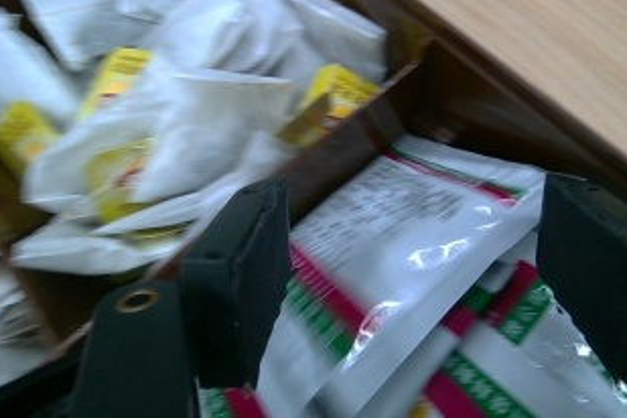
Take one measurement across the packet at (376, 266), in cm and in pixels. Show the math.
Physical span ≈ 8.3 cm
Endpoints: (258, 392), (479, 157)
Span in pixels = √((479 − 258)² + (392 − 157)²) = 323 px
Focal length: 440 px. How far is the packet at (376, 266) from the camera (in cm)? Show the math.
Distance from the camera = focal length × physical span ÷ span in pixels = 440 × 8.3 ÷ 323 = 11.3 cm
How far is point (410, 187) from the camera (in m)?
0.127
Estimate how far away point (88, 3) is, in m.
0.154
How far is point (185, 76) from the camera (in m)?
0.126
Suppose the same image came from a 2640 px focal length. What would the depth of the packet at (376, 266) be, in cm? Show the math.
Distance from the camera = focal length × physical span ÷ span in pixels = 2640 × 8.3 ÷ 323 = 67.8 cm
